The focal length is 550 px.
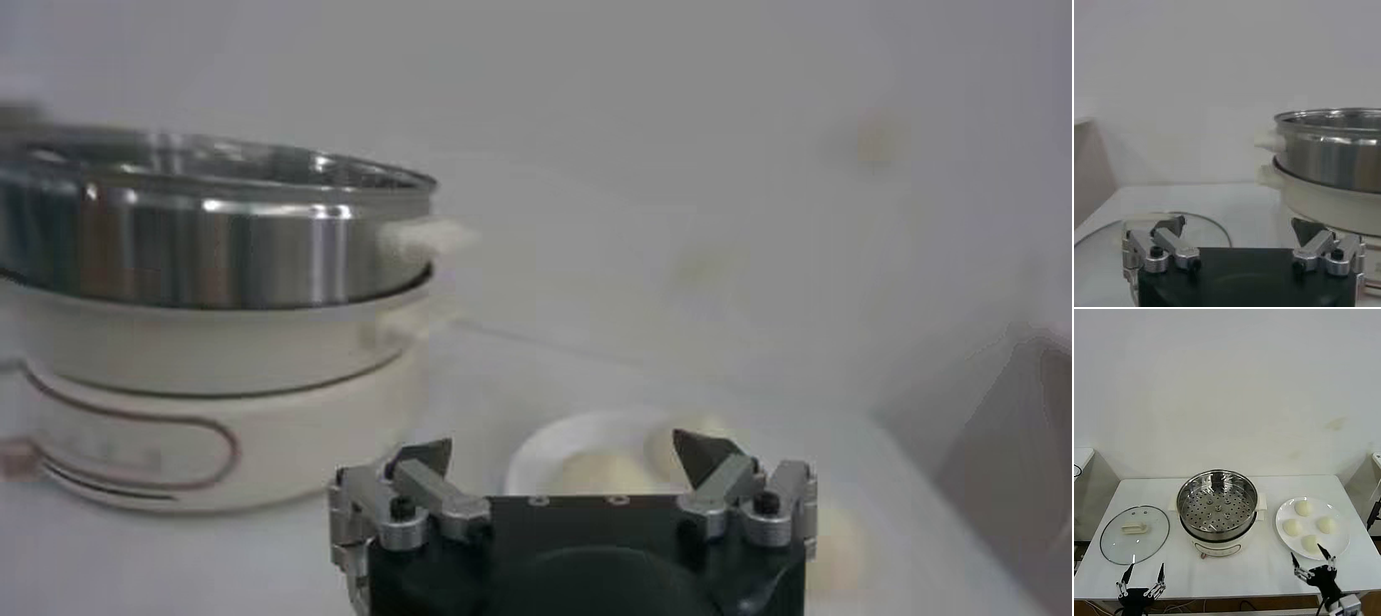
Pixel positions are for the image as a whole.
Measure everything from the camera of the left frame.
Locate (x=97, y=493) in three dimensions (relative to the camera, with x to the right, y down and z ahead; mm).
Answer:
(-268, 106, 331)

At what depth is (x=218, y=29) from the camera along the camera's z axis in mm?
735

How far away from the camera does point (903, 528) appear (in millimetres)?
511

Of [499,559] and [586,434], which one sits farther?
[586,434]

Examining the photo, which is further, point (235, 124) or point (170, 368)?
point (235, 124)

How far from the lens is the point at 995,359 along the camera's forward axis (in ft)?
2.11

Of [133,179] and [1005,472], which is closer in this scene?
[133,179]

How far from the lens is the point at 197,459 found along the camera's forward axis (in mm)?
322

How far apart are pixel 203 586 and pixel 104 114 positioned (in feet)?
2.58

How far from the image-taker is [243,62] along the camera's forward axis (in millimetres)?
738

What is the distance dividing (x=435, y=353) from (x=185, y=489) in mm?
370

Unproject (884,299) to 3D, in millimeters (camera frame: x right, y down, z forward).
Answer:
(410, -23, 652)

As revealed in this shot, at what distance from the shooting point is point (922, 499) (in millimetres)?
572

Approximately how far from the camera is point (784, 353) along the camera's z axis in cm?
68.5

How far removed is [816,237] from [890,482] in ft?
0.93

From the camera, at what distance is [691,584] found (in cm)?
13.0

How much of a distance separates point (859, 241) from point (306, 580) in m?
0.65
